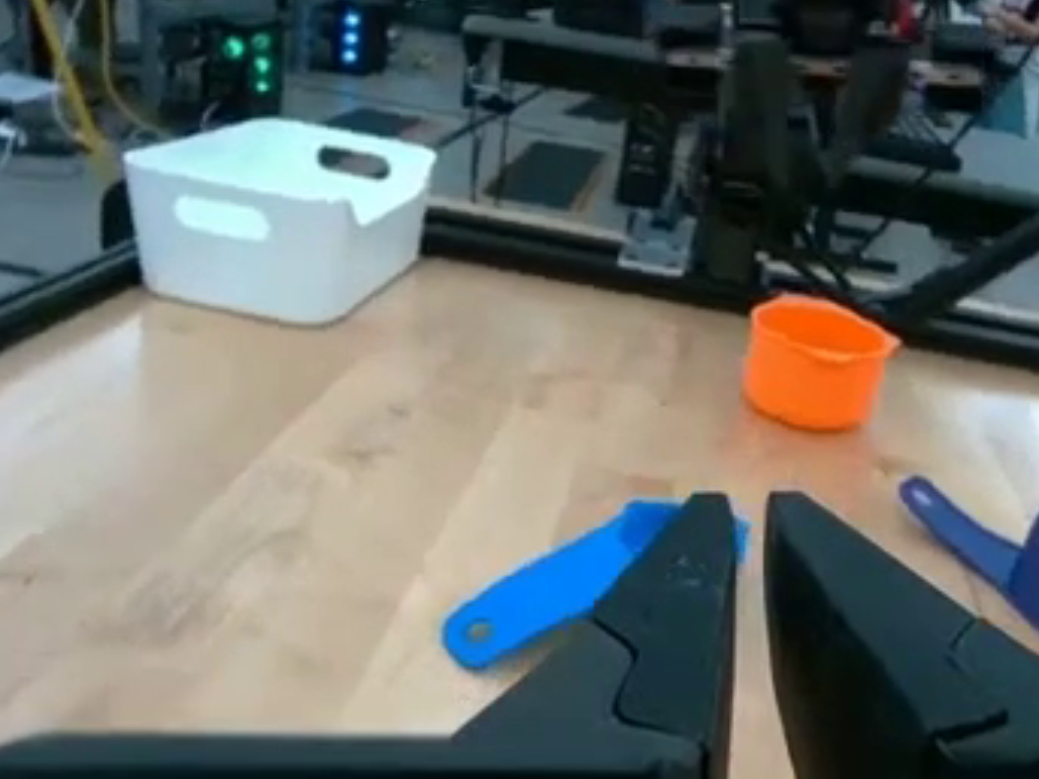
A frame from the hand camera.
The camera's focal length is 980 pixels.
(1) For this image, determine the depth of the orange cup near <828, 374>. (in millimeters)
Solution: 563 millimeters
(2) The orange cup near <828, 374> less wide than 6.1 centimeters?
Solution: no
